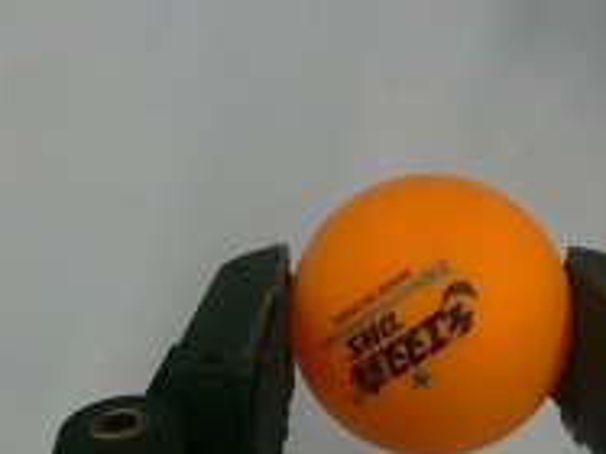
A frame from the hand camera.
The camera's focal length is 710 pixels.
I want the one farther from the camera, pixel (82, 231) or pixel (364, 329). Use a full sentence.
Depth comparison of pixel (82, 231) and pixel (364, 329): the farther is pixel (82, 231).

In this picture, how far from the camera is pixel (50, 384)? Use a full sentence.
Looking through the camera, pixel (50, 384) is about 28.0 cm away.

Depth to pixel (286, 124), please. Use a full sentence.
In this image, the depth of pixel (286, 124) is roughly 31.1 cm.

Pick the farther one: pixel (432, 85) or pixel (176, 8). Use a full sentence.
Between pixel (176, 8) and pixel (432, 85), the one that lies farther from the camera is pixel (176, 8).

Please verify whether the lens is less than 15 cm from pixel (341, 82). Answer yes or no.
no

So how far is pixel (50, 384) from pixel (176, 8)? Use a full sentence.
The distance separating pixel (50, 384) and pixel (176, 8) is roughly 19.2 cm.

